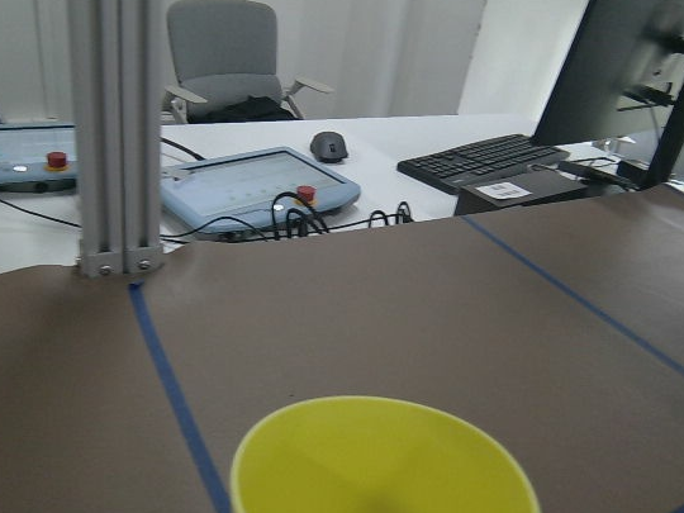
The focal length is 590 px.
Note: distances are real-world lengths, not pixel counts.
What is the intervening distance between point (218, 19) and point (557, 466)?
1915 millimetres

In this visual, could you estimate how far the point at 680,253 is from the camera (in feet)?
2.34

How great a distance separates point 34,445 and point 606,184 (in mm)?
1003

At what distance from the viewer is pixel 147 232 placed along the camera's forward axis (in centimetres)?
49.6

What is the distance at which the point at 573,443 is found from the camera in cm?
40.7

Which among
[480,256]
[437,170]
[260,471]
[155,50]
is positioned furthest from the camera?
[437,170]

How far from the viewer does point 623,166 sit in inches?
45.56

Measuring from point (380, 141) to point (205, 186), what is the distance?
1.609 ft

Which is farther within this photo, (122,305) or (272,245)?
(272,245)

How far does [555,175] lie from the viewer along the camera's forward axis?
101.4 cm

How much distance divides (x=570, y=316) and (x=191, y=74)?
1679mm

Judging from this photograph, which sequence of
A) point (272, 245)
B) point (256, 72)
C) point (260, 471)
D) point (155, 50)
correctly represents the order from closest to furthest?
1. point (260, 471)
2. point (155, 50)
3. point (272, 245)
4. point (256, 72)

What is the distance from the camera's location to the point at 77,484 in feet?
1.05

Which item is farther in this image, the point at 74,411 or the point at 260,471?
the point at 74,411

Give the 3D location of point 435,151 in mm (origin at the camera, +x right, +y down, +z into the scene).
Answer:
(191, -216, 1224)

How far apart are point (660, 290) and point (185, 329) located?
486 mm

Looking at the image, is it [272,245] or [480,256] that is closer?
[272,245]

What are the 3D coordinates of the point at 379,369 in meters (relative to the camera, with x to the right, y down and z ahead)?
(0.028, 0.086, 0.447)

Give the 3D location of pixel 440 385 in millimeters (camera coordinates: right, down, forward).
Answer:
(74, 97, 441)

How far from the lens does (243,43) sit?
2048 mm

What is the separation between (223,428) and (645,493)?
0.898ft

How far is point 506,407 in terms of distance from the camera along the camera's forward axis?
0.43 meters

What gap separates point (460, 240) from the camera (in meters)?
0.66
